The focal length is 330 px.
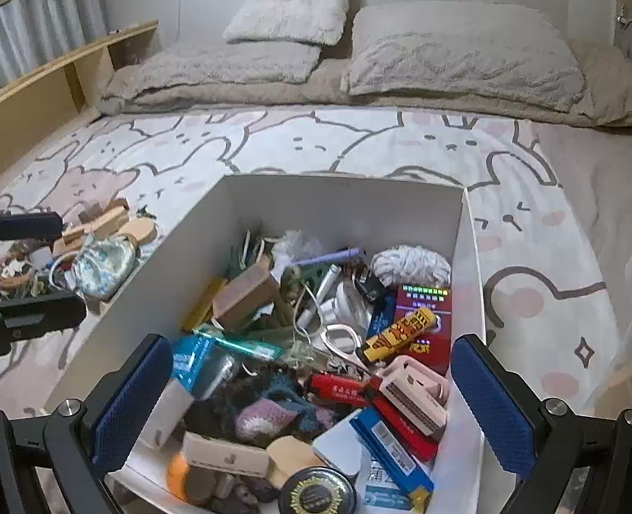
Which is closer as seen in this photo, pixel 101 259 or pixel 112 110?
pixel 101 259

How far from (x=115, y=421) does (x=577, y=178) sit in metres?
0.679

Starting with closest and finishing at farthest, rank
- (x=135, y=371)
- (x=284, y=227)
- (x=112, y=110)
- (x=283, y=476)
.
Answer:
(x=135, y=371)
(x=283, y=476)
(x=284, y=227)
(x=112, y=110)

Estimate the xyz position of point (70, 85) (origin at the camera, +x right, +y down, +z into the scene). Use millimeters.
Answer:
(-1098, -746, 1004)

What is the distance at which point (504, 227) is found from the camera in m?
0.401

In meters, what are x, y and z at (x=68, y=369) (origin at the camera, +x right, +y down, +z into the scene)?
(-0.177, 0.083, 0.176)

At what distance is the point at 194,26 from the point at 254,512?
160.5cm

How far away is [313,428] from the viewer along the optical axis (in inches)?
8.52

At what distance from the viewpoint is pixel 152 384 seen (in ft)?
0.299

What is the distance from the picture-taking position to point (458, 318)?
0.837 feet

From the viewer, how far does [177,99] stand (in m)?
0.893

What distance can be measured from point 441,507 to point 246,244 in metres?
0.328

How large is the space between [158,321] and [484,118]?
29.73 inches

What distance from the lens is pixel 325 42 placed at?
84.4 cm

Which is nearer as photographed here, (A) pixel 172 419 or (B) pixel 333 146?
(A) pixel 172 419

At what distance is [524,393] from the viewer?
0.236 ft

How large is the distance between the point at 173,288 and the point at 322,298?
0.476 ft

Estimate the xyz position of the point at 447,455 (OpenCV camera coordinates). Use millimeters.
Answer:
(90, 136, 182)

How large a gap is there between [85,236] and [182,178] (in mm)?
223

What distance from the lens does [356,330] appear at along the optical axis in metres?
0.292

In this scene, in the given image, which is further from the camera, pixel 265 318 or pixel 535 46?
pixel 535 46

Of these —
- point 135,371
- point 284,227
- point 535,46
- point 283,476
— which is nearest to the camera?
point 135,371

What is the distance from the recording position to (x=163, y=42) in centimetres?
119.3
